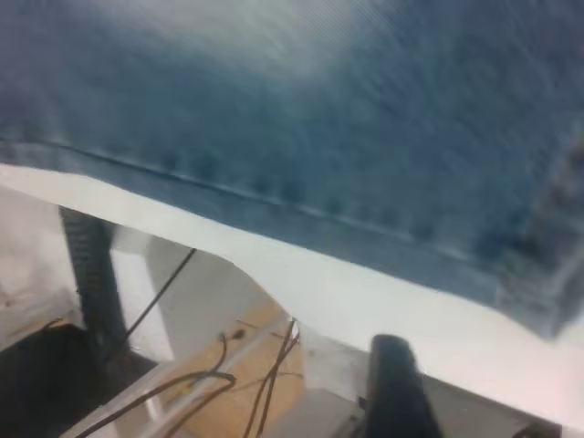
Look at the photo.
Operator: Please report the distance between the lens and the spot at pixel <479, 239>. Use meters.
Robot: About 0.182 m
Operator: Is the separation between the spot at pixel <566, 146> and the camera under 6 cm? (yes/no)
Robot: No
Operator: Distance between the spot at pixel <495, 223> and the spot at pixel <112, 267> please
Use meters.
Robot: About 1.012 m
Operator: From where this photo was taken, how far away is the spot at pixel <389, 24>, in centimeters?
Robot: About 17.5 cm
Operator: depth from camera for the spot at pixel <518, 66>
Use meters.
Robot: About 0.156 m
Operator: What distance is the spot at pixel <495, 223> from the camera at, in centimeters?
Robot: About 17.9 cm
